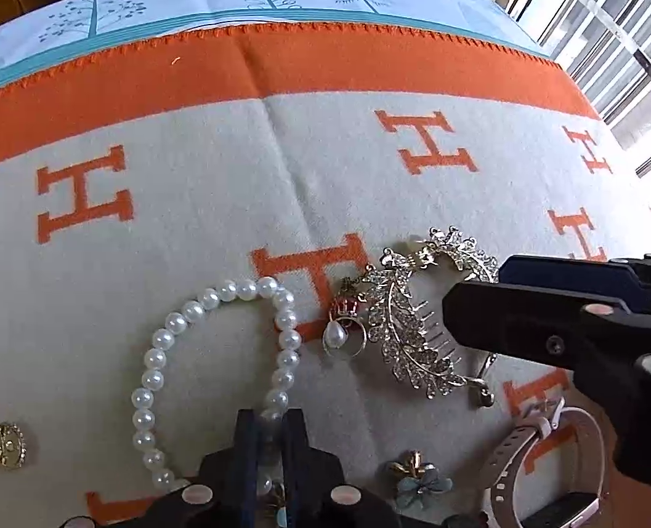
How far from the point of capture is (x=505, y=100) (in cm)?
23.6

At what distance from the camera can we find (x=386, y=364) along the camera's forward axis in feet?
0.450

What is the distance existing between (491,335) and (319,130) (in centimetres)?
12.7

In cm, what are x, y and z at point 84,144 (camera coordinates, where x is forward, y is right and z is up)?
(15.1, -11.2, 6.4)

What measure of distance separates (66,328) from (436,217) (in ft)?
0.543

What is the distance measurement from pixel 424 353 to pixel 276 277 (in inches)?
2.50

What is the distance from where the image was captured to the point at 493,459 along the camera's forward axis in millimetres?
126

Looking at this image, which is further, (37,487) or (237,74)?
(237,74)

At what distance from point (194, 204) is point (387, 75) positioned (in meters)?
0.145

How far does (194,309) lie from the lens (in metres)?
0.130

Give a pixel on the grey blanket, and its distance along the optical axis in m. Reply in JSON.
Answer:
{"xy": [203, 175], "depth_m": 0.155}

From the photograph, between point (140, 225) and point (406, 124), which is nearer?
point (140, 225)

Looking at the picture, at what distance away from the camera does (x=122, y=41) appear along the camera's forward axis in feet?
0.621

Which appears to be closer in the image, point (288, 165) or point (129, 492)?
point (129, 492)

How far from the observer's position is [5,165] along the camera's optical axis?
13.8cm

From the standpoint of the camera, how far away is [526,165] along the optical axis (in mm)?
210

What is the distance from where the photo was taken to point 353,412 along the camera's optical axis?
0.423 feet

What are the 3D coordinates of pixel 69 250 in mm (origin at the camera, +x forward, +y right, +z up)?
(129, -102, 9)

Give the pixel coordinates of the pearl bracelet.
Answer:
[215,365]
